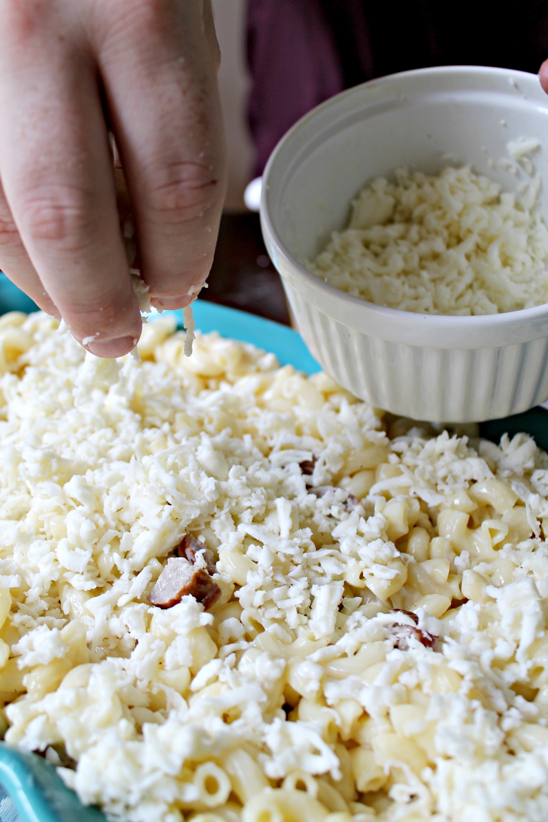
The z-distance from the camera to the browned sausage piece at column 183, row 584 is 12.4 inches.
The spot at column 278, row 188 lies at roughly 13.8 inches from the camera.
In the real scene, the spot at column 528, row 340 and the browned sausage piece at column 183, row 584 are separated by 5.1 inches, point to point.
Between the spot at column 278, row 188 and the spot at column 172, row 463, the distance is 3.9 inches.
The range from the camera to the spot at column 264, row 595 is 12.5 inches.
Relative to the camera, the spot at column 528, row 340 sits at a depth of 12.6 inches.
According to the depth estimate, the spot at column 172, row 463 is 13.2 inches from the camera.
